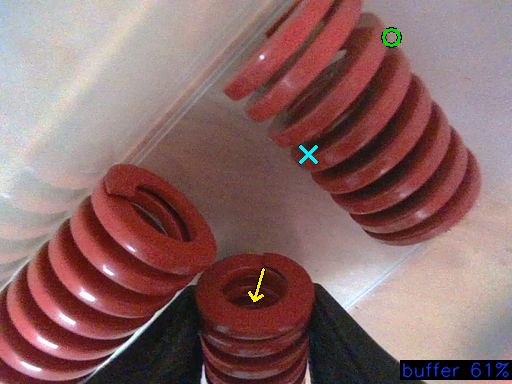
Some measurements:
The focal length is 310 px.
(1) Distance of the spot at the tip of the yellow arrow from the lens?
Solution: about 8.8 cm
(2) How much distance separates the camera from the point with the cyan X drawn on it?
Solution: about 6.2 cm
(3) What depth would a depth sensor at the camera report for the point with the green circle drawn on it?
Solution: about 7.7 cm
